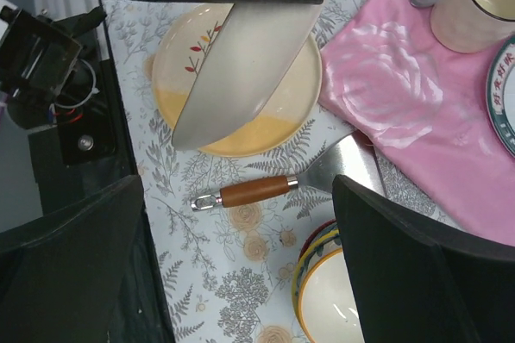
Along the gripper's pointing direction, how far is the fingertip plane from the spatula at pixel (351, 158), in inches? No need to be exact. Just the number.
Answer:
6
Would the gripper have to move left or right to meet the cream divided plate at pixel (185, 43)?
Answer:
left
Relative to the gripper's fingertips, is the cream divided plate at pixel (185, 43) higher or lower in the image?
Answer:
higher
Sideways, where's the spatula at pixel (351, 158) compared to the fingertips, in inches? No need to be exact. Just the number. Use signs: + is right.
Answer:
5
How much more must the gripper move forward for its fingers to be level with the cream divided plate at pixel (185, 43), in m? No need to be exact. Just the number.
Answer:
0.29
